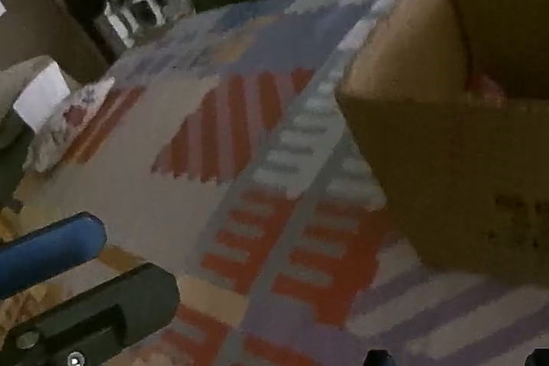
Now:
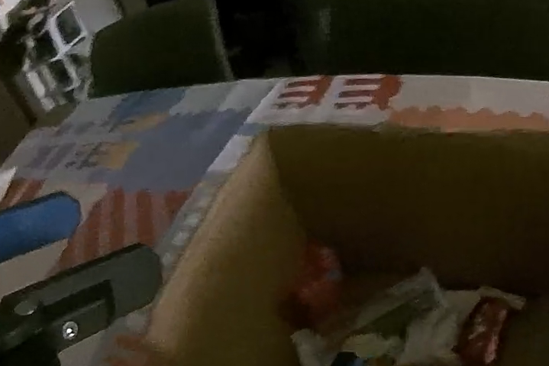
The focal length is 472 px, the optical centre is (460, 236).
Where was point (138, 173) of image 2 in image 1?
[257, 61]
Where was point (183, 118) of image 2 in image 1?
[300, 15]
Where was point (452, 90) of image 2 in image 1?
out of view
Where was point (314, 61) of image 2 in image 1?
out of view
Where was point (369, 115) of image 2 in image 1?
out of view
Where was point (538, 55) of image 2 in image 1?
out of view
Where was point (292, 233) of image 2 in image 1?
[456, 56]
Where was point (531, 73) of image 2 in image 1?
out of view
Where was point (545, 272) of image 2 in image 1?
out of view
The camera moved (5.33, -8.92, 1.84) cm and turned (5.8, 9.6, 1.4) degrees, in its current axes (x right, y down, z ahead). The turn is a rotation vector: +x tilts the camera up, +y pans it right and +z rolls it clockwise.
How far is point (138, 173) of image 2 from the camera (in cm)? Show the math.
In image 1: (257, 61)
Lens distortion: too large to triangulate
Depth by eye ≈ 51.2 cm
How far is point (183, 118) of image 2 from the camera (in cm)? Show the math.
In image 1: (300, 15)
Lens distortion: too large to triangulate
Depth by eye ≈ 57.8 cm
